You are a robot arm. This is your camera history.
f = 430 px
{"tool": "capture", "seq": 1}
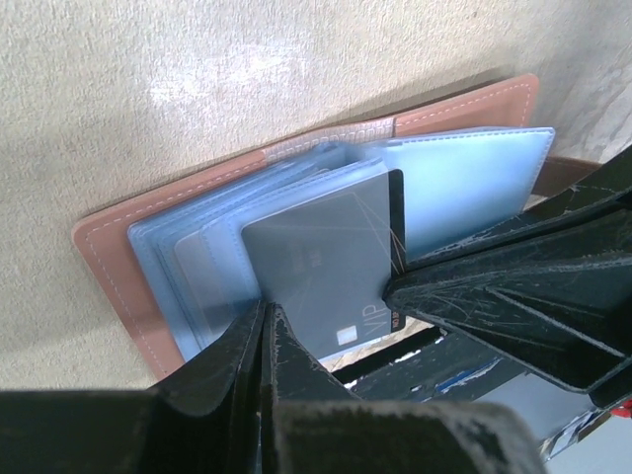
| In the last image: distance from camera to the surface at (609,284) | 14.8 centimetres |
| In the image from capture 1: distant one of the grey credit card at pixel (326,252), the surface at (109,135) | The grey credit card at pixel (326,252) |
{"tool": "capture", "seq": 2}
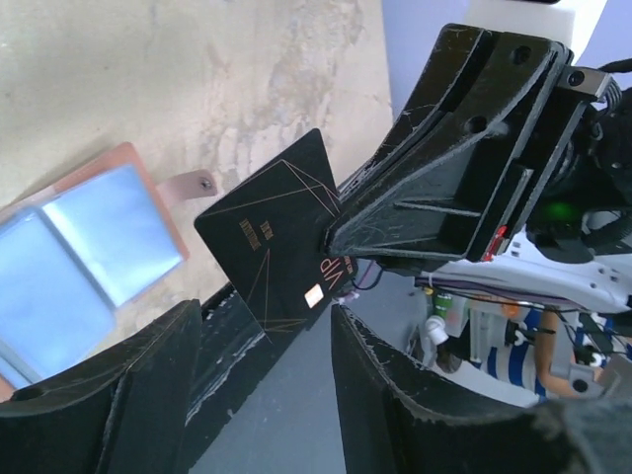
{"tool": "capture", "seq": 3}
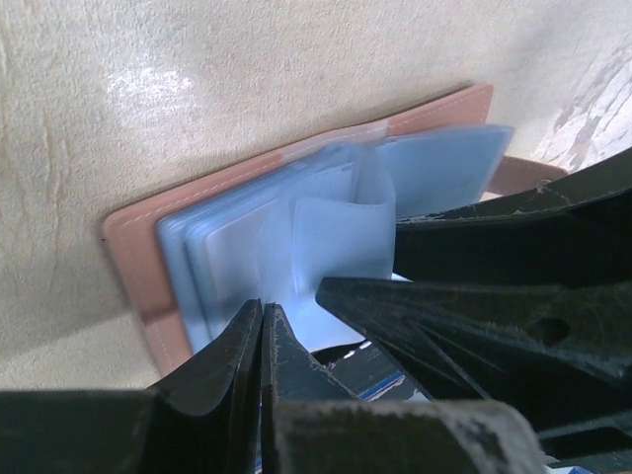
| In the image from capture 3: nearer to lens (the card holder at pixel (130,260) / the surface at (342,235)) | The card holder at pixel (130,260) |
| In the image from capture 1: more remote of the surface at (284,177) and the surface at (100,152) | The surface at (284,177) |
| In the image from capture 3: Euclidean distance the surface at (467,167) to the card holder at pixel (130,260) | 13.9 centimetres |
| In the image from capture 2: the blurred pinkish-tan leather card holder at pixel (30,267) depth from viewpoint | 23.8 centimetres |
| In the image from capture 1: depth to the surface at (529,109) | 17.7 centimetres |
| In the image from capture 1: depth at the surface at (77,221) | 11.0 centimetres |
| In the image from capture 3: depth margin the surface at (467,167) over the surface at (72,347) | 5.3 centimetres |
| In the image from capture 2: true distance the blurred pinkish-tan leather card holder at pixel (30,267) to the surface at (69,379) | 20.3 centimetres |
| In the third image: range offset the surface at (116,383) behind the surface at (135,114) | 4.9 centimetres |
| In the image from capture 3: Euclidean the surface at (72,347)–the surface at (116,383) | 2.9 centimetres |
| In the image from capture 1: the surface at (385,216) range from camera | 14.8 centimetres |
